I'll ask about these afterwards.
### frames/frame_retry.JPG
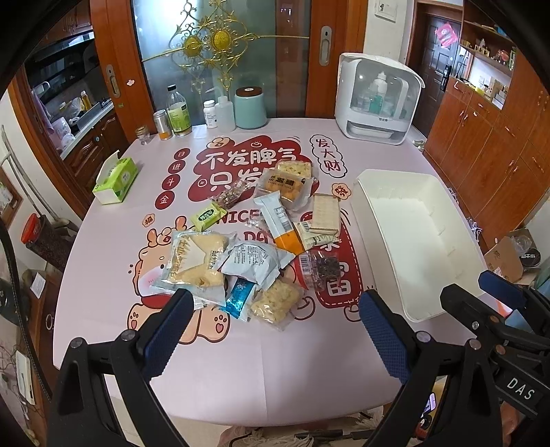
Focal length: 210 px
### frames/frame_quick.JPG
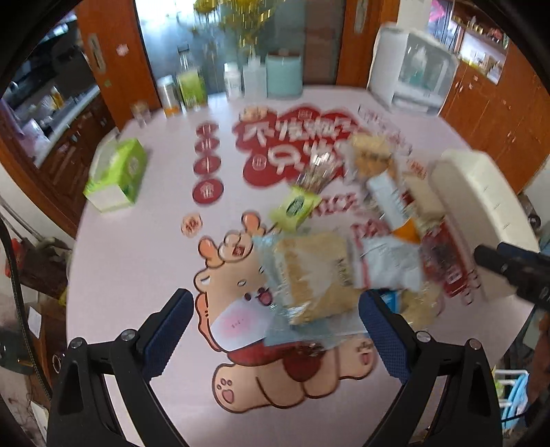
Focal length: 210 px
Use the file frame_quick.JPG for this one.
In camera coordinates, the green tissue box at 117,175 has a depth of 28.0 cm.
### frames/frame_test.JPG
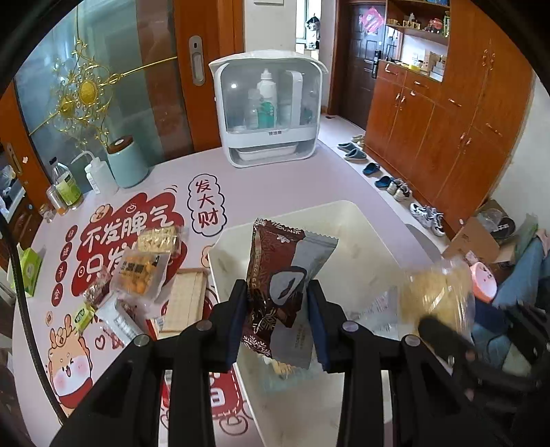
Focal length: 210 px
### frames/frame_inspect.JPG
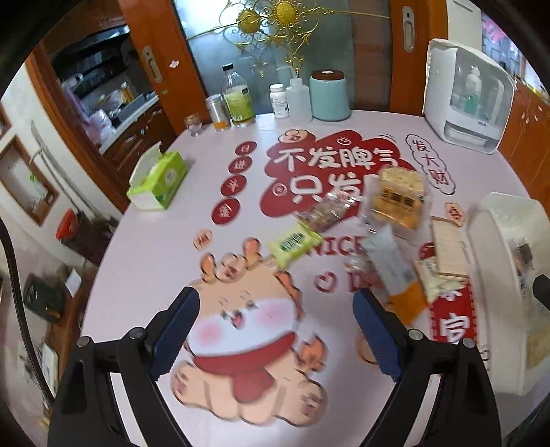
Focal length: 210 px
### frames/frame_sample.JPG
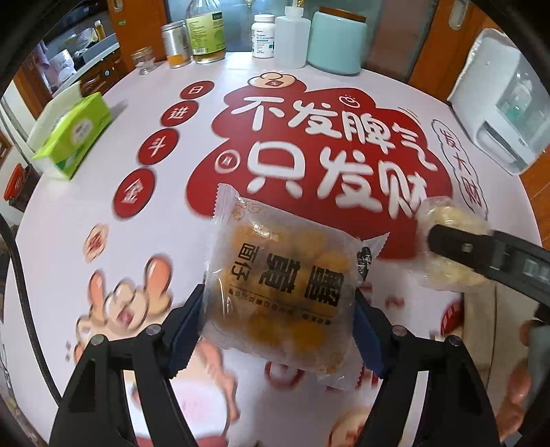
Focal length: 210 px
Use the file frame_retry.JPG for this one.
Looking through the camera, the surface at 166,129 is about 62.6 cm away.
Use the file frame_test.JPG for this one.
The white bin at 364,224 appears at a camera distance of 31.5 cm.
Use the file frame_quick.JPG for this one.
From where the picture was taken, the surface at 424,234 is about 28.1 cm away.
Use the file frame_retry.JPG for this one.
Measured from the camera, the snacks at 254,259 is 33.6 cm away.
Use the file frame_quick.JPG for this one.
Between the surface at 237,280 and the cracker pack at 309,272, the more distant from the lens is the surface at 237,280.
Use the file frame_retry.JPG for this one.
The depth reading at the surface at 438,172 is 162.5 cm.
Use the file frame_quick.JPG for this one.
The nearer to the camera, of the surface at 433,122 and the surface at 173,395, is the surface at 173,395.
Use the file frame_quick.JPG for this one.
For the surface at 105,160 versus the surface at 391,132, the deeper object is the surface at 391,132.
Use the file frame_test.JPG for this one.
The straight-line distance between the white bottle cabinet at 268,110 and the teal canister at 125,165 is 41.2 cm.
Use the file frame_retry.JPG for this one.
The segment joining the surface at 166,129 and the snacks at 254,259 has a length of 61.7 cm.
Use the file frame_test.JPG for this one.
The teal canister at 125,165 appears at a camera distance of 45.9 cm.
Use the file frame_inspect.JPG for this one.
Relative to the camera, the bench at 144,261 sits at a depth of 34.6 cm.
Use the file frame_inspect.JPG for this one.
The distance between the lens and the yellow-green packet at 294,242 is 29.6 cm.
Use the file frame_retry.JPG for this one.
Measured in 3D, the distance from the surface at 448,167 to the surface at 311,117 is 175.4 cm.
